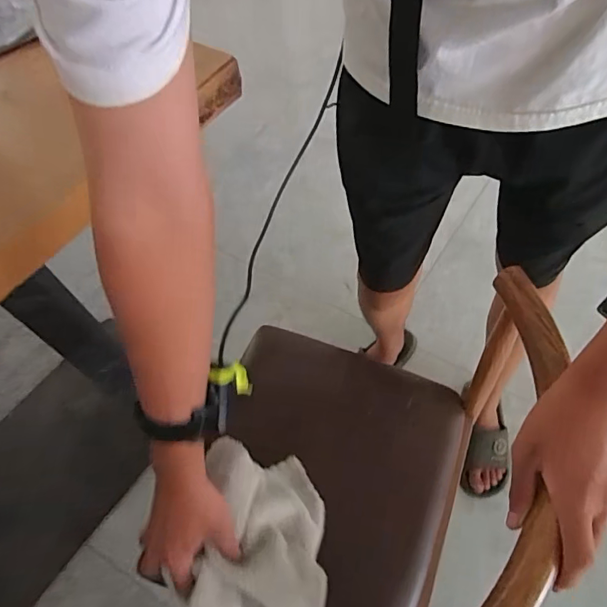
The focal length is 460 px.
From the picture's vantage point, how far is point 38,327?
0.90 metres

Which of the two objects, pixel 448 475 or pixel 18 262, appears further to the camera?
pixel 448 475

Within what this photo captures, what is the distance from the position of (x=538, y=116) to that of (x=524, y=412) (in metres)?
0.76

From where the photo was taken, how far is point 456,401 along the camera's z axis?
2.065ft

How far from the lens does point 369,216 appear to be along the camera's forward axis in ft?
1.94

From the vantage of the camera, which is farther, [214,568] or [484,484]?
[484,484]

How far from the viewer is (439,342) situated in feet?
3.79

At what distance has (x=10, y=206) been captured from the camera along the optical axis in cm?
55.2

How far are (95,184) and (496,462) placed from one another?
0.90 metres

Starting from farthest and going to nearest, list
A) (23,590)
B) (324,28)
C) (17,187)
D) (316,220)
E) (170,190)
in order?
(324,28) > (316,220) > (23,590) > (17,187) > (170,190)

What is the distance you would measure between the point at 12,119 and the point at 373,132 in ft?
1.48

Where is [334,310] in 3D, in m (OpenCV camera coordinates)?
(0.092, 0.025, 1.270)

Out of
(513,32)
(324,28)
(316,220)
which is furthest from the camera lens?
(324,28)

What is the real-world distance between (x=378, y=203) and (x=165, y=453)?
367mm

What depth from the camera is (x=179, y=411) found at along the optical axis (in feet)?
1.28

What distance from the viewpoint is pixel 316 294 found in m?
1.28

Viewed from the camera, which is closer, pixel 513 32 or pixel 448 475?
pixel 513 32

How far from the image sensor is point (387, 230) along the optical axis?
0.58 meters

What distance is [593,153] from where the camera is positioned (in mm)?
474

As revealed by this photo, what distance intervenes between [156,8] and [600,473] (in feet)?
1.24

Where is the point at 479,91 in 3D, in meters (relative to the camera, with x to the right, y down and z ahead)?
(0.180, -0.211, 0.473)

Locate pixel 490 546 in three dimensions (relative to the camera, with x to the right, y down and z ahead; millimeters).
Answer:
(373, 485, 827)
